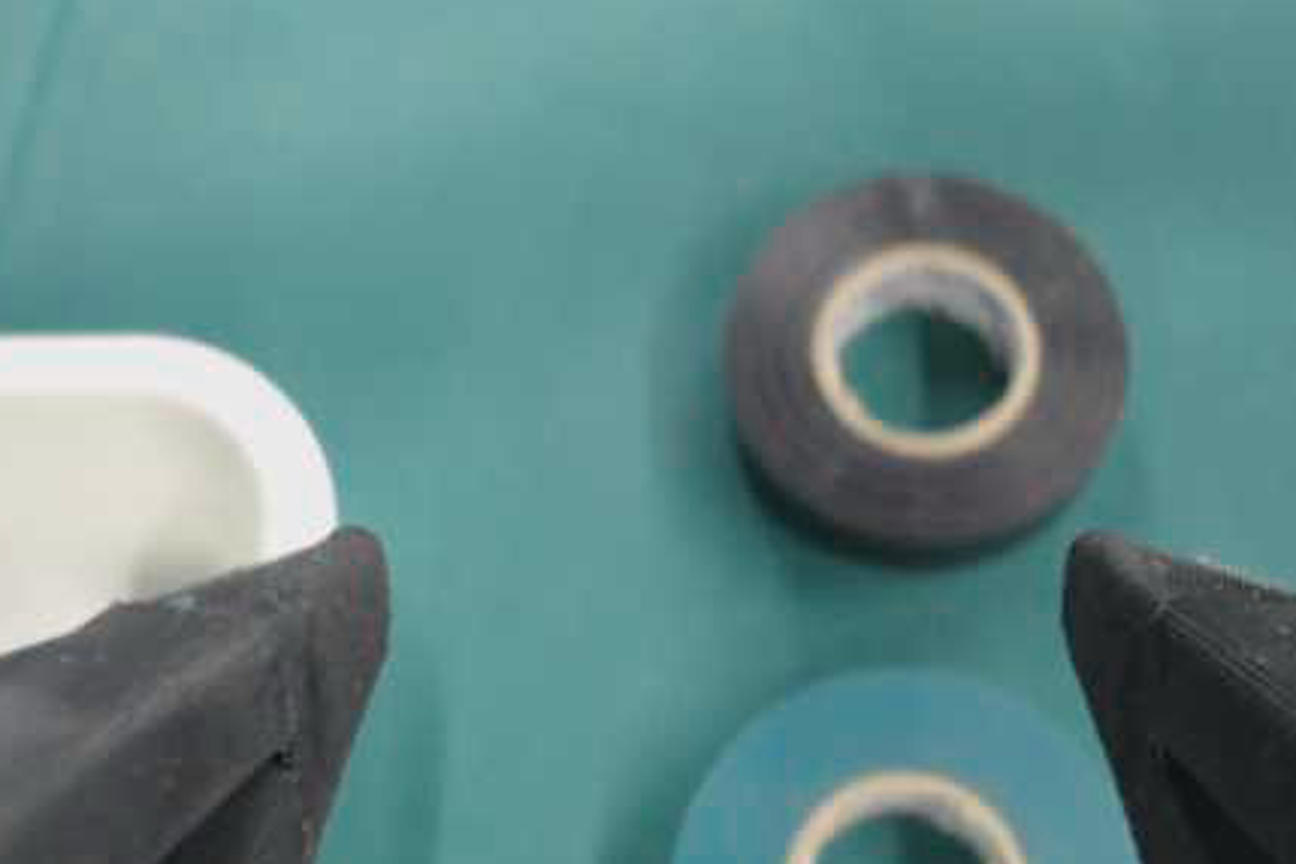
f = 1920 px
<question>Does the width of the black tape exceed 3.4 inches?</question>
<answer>no</answer>
